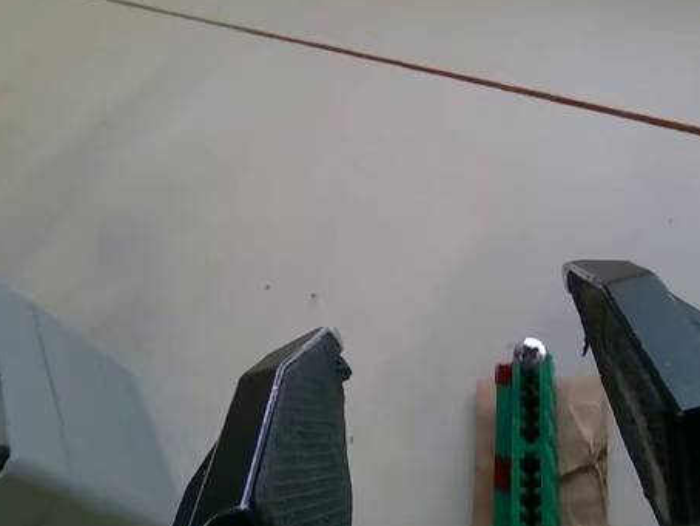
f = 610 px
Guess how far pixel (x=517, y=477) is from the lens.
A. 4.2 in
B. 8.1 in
A
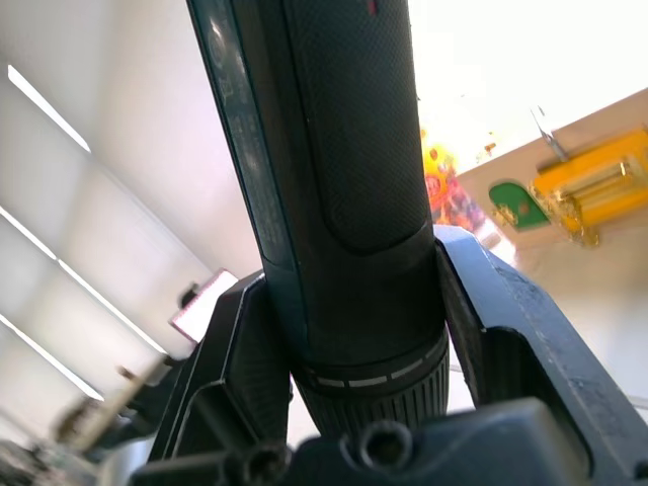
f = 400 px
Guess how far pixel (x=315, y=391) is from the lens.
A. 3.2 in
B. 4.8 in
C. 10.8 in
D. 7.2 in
A
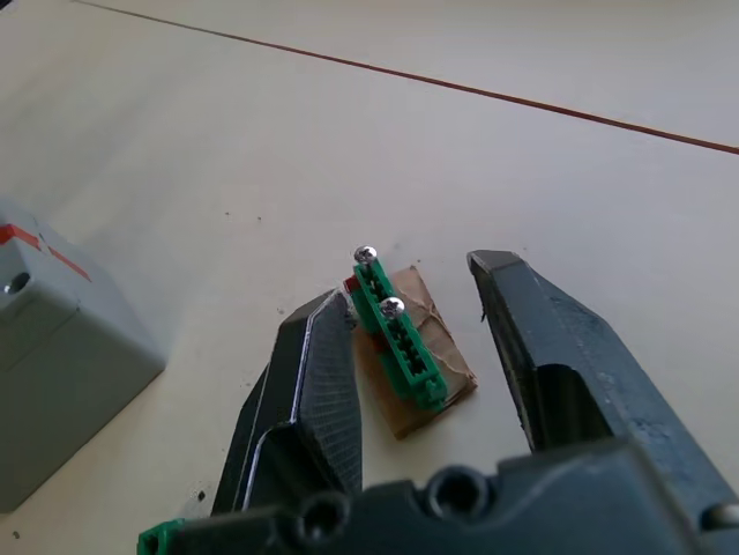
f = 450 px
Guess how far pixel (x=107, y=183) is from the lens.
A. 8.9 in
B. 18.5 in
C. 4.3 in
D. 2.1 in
A
